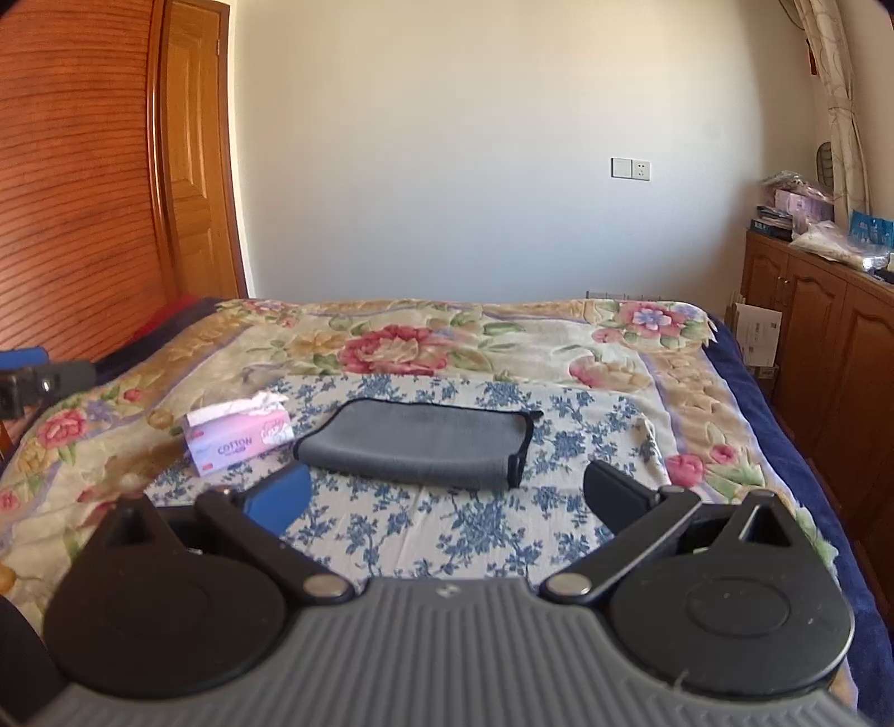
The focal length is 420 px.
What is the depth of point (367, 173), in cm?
171.0
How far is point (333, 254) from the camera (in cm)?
192.1
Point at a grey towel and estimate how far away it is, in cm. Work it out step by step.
Position in the image: (436, 445)
Edge pixels: (308, 435), (525, 452)
Size in the image = √((525 − 308)² + (452 − 435)²) = 218 px
True size ≈ 29.3 cm
Distance from the camera = focal length × true size / size in the image = 420 × 29.3 / 218 = 56.4 cm
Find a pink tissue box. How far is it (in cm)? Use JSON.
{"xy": [228, 440], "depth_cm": 49.5}
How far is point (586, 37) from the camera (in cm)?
124.3
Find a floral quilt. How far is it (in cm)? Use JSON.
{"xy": [628, 390], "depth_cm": 69.4}
